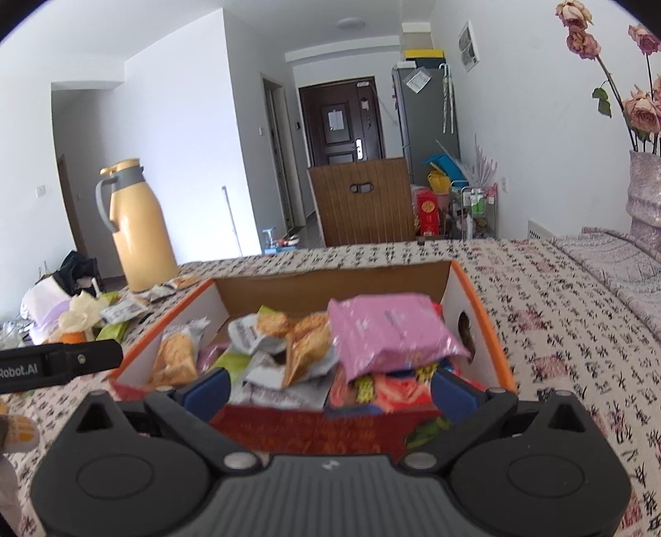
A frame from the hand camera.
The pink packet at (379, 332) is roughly 7.9 cm across.
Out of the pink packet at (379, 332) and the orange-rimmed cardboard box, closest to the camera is the pink packet.
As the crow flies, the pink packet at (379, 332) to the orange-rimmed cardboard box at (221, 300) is 30.1 cm.
